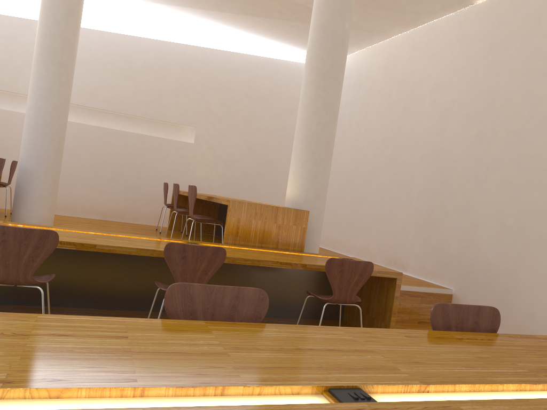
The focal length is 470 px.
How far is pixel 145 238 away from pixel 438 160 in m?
3.48

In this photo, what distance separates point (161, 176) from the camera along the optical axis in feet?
24.4

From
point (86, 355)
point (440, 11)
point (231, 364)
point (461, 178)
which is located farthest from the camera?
point (440, 11)

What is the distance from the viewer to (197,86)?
7.55 meters

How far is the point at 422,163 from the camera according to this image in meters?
5.71

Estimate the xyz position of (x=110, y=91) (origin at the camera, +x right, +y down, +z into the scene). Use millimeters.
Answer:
(-2435, -1699, 7091)

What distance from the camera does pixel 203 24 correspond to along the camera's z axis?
292 inches

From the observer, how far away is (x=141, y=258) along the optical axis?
3.78m

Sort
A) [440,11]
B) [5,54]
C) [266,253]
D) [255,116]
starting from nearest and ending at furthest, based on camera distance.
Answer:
[266,253] → [440,11] → [5,54] → [255,116]

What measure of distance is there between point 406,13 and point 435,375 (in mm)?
5378

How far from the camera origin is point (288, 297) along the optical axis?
14.0 ft

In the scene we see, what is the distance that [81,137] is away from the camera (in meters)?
6.99

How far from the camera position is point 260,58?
25.9ft

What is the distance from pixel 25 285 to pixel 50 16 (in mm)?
3595

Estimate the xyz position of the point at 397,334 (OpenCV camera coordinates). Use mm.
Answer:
(458, 480, 1756)

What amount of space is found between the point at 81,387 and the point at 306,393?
506 millimetres

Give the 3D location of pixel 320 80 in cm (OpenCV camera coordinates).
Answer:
(48, -126, 479)

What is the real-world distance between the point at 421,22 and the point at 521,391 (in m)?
5.52

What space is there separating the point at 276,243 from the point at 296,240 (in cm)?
19

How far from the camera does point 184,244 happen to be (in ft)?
9.41

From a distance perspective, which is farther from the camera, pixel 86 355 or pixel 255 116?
pixel 255 116

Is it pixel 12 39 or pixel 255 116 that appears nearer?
pixel 12 39

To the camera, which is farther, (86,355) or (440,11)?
(440,11)
